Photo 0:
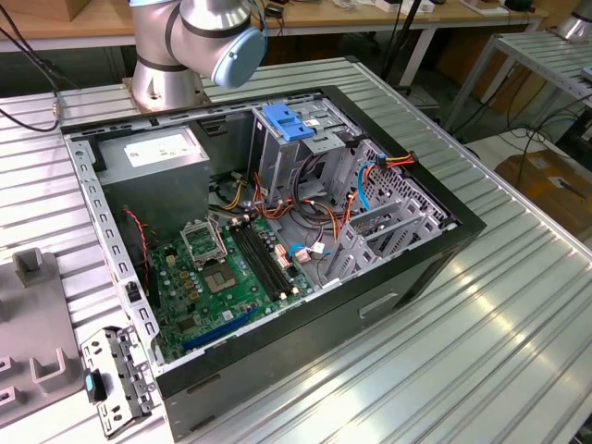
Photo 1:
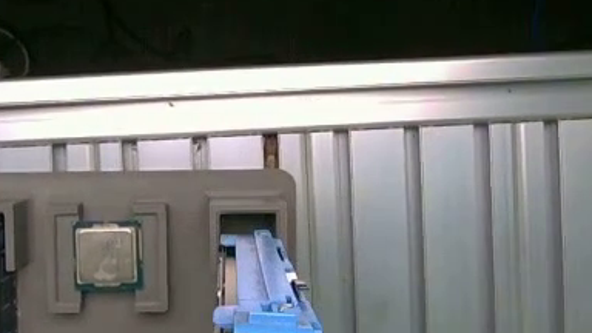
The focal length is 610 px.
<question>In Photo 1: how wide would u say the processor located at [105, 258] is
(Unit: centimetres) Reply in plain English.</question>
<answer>Just about 3.5 cm.</answer>
